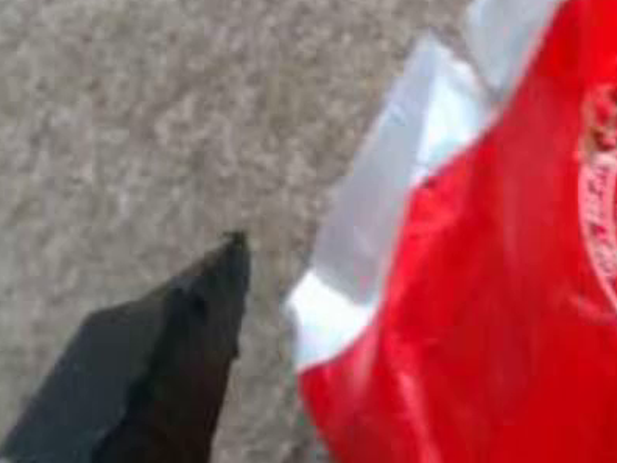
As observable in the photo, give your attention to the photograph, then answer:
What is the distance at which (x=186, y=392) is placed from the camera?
0.363ft

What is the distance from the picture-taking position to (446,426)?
0.373 ft

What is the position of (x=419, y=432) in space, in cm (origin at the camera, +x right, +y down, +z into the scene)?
(1.7, 2.3, 11.3)

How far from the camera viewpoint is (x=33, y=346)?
0.16m

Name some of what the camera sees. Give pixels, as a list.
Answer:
- crushed red paper cup (600, 382)

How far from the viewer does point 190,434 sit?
112 mm

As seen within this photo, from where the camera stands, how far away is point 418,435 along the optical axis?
0.370 feet

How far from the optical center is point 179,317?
111 millimetres

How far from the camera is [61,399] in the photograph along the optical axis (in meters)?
0.10

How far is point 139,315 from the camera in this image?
0.11 m

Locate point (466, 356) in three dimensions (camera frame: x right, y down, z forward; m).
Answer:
(0.025, 0.015, 0.117)

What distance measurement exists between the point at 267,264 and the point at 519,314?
66 mm
